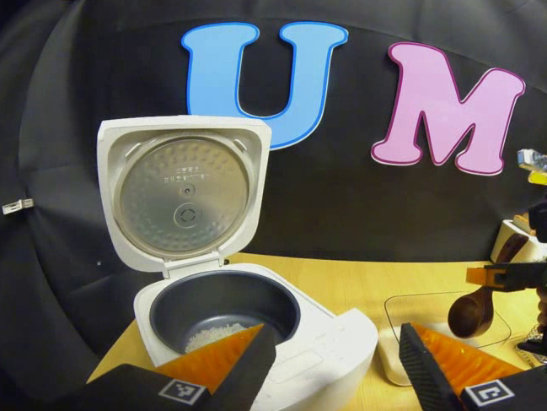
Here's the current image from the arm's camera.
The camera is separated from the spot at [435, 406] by 2in.
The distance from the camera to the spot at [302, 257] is 29in.
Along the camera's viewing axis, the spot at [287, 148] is 22in out.
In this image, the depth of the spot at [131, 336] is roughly 16in.
